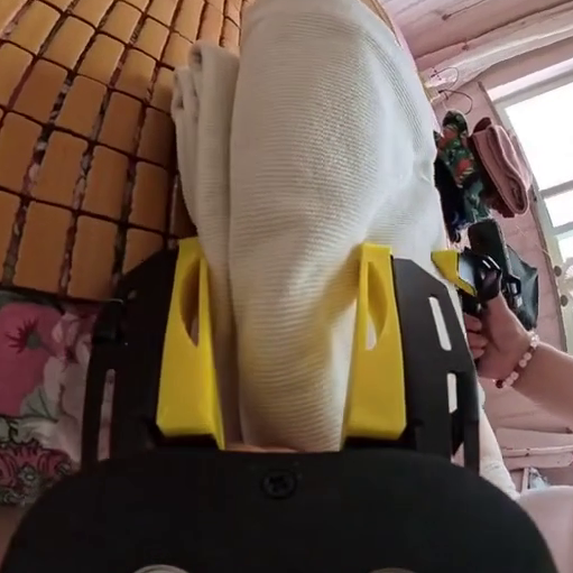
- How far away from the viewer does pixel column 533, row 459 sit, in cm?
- 112.2 cm
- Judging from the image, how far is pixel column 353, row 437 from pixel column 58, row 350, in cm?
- 11.8 cm
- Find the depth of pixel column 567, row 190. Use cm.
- 140.8 cm
